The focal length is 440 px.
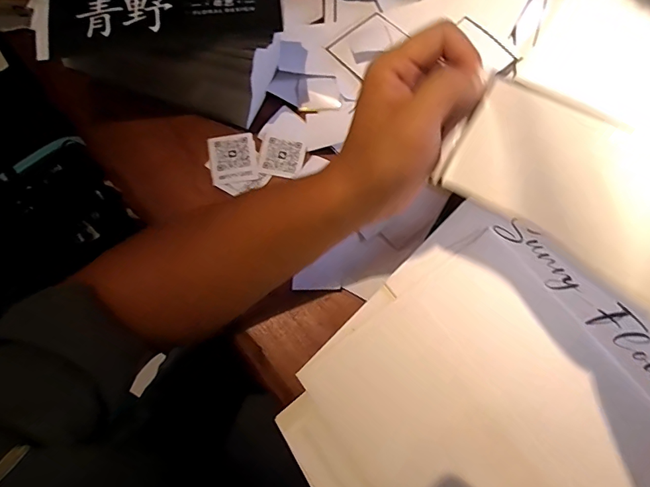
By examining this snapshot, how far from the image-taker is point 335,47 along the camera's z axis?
1.604 ft

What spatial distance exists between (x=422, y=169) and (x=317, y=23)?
11.95 inches

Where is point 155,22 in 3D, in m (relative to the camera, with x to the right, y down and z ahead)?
(-0.147, -0.192, 0.385)

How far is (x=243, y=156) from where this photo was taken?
1.463 ft

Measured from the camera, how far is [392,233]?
410mm

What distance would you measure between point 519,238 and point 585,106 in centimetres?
12.9

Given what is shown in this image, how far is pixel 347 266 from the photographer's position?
408 millimetres

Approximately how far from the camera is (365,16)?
0.50m

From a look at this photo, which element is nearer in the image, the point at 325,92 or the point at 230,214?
the point at 230,214

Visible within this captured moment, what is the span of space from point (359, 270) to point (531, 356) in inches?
6.18

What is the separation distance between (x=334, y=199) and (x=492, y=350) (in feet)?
0.55

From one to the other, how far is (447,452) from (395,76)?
0.27m

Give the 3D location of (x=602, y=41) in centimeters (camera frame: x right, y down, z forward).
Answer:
(28.3, -20.7, 45.2)

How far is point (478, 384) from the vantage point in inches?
13.10

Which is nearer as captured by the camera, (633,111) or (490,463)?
(490,463)

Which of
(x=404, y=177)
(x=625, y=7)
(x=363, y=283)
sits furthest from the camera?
(x=625, y=7)

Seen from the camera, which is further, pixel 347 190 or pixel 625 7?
pixel 625 7

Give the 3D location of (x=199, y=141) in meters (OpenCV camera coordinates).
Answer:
(-0.128, -0.104, 0.454)

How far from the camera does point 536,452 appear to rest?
31.7cm

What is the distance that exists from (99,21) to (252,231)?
0.24m

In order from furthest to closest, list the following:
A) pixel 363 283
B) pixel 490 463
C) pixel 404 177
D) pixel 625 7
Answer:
pixel 625 7
pixel 363 283
pixel 490 463
pixel 404 177

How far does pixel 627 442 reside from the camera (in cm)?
32.0

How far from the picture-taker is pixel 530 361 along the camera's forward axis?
32.7cm
